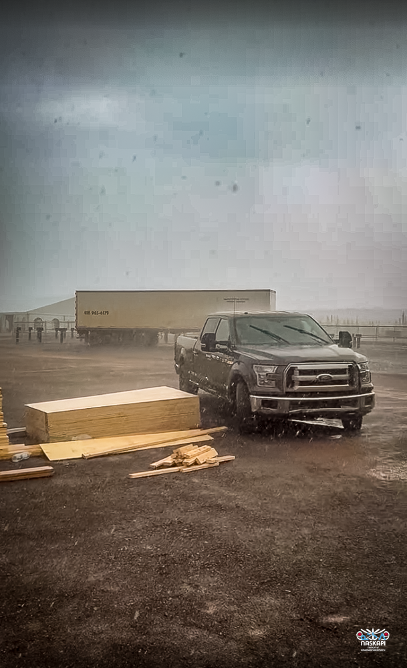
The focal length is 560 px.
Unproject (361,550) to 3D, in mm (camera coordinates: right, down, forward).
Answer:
(1136, 1556, 3988)

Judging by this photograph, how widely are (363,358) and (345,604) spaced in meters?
5.16

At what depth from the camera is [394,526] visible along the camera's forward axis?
4484 mm

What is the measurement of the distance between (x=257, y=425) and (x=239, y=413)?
0.44m

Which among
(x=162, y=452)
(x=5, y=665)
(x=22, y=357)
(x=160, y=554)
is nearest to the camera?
(x=5, y=665)

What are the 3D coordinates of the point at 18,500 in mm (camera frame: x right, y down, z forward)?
(-1700, 1531, 5105)

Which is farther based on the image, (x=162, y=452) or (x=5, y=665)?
(x=162, y=452)

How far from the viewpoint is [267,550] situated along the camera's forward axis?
13.0 feet

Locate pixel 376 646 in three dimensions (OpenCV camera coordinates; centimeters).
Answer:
(89, 161, 287)

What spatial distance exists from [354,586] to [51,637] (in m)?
1.81

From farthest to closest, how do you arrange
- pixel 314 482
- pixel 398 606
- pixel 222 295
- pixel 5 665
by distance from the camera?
pixel 222 295 > pixel 314 482 > pixel 398 606 > pixel 5 665

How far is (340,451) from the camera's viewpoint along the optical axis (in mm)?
7109

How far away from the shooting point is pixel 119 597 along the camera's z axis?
10.8 ft

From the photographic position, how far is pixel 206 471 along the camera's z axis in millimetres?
6164

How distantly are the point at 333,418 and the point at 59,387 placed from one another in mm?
7530

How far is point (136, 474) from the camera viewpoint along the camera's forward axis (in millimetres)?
5941

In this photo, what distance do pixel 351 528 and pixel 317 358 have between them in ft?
11.6

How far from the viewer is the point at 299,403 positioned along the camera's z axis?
754 centimetres

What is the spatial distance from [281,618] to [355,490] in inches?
102

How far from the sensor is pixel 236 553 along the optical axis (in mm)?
3914

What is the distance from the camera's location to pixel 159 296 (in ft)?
103

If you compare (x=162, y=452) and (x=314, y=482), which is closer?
(x=314, y=482)

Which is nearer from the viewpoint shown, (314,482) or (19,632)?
(19,632)
